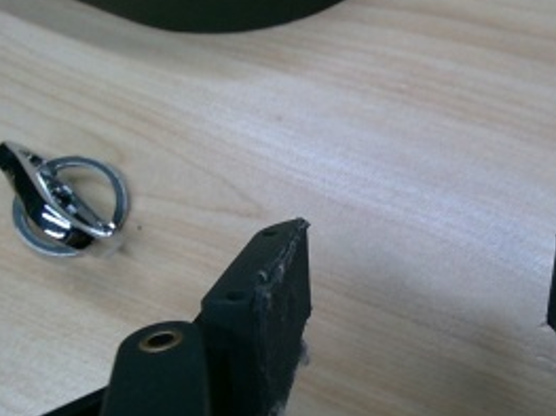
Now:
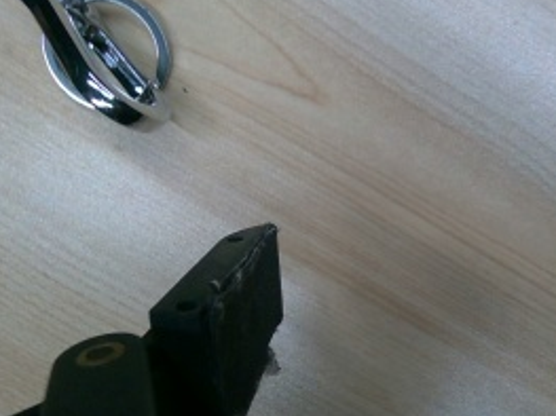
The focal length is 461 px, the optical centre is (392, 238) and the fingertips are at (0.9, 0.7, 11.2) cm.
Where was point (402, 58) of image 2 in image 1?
[334, 171]
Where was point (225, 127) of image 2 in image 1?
[175, 253]
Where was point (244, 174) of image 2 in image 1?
[194, 294]
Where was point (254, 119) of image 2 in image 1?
[203, 242]
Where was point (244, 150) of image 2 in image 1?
[193, 271]
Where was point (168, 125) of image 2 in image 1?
[121, 259]
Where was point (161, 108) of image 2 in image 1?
[115, 239]
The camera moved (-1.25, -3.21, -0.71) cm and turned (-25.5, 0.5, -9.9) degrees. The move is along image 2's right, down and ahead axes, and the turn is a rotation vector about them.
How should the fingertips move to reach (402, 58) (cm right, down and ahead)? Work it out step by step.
Match in image 1: (334, 171)
Lens distortion: small
Without the rotation = (334, 171) rotated by (25.5, -0.5, 9.9) degrees = (353, -82)
Shift in y = -82 - 58 = -140 px
Pixels from centre = -82 - 238 = -320 px
Depth = (focal length * move down - pixels from centre * move ahead) / shift = (461 * (-3.21) - (-320) * (-0.71)) / (-140) = (-1479.81 - 227.2) / (-140) = -1707.01 / (-140) = 12.2 cm
Right of the camera = (x - centre x) * depth / focal length = (402 - 392) * 12.2 / 461 = 0.3 cm
Down from the camera = (y - centre y) * depth / focal length = (58 - 238) * 12.2 / 461 = -4.8 cm
Offset = (right, down, depth) - fingertips = (0.3, -4.8, 12.2) - (0.9, 0.7, 11.2) = (-0.6, -5.5, 1.0) cm
Would the fingertips close on that exact spot? no
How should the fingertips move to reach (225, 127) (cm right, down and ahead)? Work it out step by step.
Match in image 1: (175, 253)
Lens distortion: small
Without the rotation = (175, 253) rotated by (25.5, -0.5, 9.9) degrees = (165, -8)
Shift in y = -8 - 127 = -135 px
Pixels from centre = -8 - 238 = -246 px
Depth = (focal length * move down - pixels from centre * move ahead) / shift = (461 * (-3.21) - (-246) * (-0.71)) / (-135) = (-1479.81 - 174.66) / (-135) = -1654.47 / (-135) = 12.3 cm
Right of the camera = (x - centre x) * depth / focal length = (225 - 392) * 12.3 / 461 = -4.5 cm
Down from the camera = (y - centre y) * depth / focal length = (127 - 238) * 12.3 / 461 = -3.0 cm
Offset = (right, down, depth) - fingertips = (-4.5, -3.0, 12.3) - (0.9, 0.7, 11.2) = (-5.4, -3.7, 1.1) cm
Would the fingertips close on that exact spot? no
